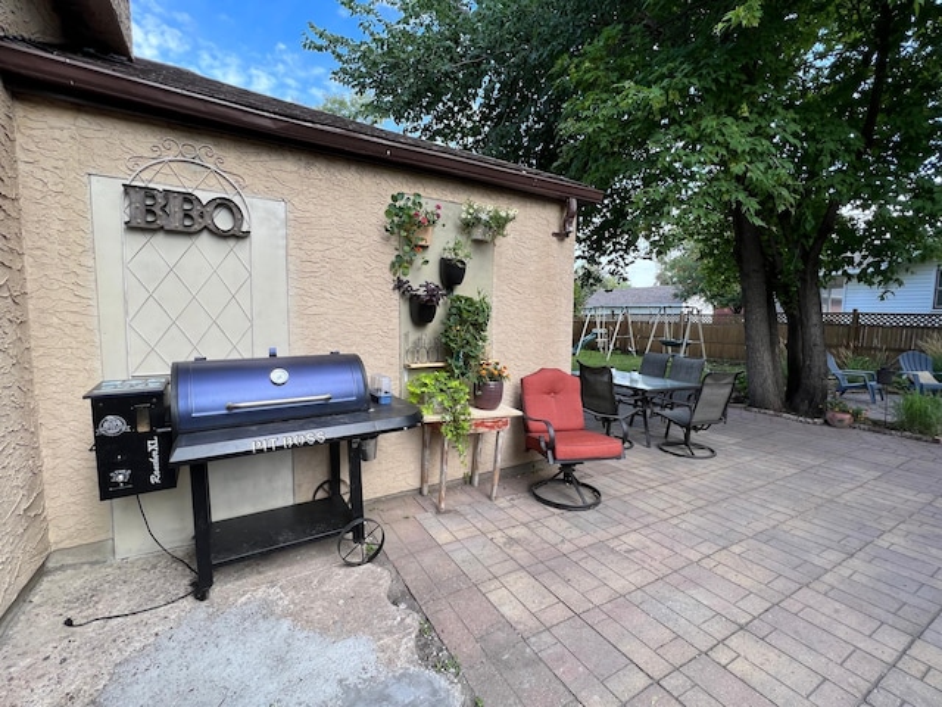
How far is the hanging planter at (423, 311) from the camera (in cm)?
366.8
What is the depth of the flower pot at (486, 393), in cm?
378.7
